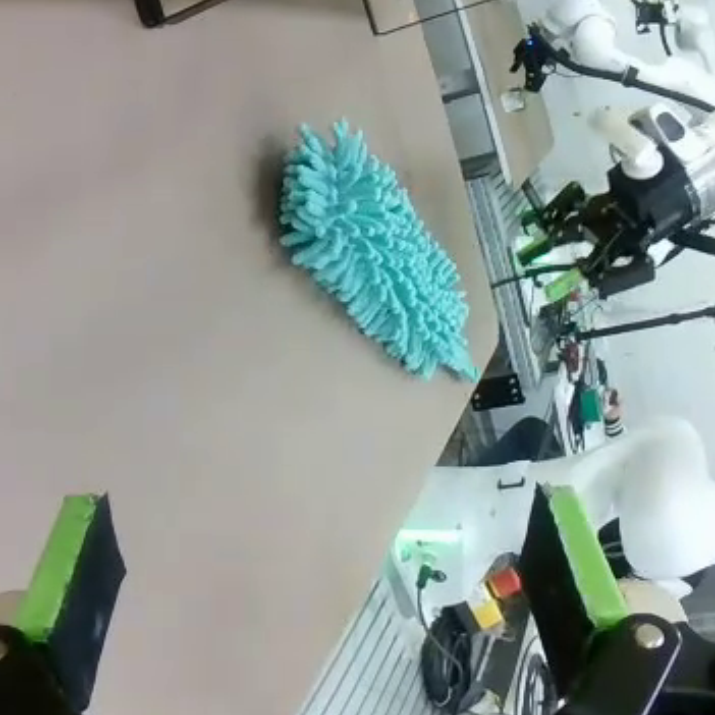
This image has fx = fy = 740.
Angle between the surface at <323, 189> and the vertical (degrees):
80
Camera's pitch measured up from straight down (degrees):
65
